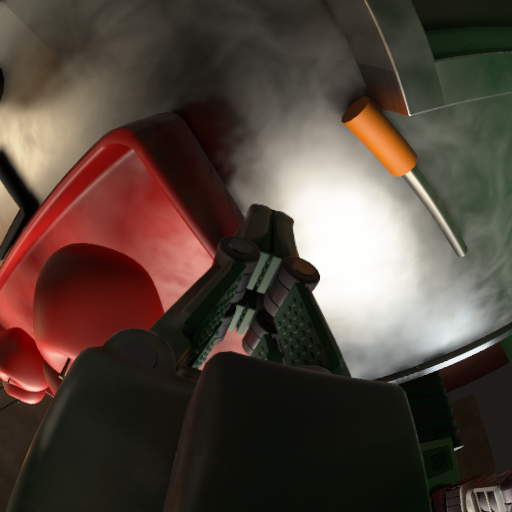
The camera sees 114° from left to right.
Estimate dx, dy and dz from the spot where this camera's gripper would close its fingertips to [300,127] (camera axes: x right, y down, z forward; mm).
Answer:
(34, -100, 41)

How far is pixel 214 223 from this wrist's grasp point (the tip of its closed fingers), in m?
0.042

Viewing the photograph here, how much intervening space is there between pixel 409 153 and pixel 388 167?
0.067ft

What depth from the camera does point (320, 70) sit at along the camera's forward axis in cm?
14.8

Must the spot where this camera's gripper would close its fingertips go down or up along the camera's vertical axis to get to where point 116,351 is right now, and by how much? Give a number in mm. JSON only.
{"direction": "down", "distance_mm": 16}

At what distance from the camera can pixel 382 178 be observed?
195 mm

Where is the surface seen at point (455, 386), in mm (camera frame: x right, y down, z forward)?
(2878, 1883, 2591)

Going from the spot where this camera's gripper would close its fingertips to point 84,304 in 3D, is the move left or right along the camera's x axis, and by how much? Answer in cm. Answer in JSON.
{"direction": "left", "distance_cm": 8.8}

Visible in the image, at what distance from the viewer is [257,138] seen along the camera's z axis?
0.184 m

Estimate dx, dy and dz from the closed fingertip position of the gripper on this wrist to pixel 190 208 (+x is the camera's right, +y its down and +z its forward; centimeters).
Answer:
(-3.6, -2.9, 0.2)

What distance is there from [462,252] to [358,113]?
193 millimetres

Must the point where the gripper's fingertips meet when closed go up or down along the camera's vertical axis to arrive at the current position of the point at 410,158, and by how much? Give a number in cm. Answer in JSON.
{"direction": "up", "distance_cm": 7.5}

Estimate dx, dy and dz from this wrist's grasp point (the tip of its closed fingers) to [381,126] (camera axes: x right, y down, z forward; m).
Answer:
(0.085, -0.090, 0.009)

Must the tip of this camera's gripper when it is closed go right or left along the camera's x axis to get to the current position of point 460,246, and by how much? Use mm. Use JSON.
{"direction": "right", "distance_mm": 214}

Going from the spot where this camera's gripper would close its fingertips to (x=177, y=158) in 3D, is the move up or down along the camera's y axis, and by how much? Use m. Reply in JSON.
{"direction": "up", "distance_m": 0.062}

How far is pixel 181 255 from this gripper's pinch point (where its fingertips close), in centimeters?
13.2

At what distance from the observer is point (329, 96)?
0.525ft

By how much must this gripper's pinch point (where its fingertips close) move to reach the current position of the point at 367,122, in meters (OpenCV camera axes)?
(0.074, -0.091, 0.008)

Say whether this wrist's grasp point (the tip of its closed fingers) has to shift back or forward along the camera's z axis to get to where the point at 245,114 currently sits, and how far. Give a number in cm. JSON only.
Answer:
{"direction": "forward", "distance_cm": 3.7}

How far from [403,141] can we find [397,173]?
0.085 ft
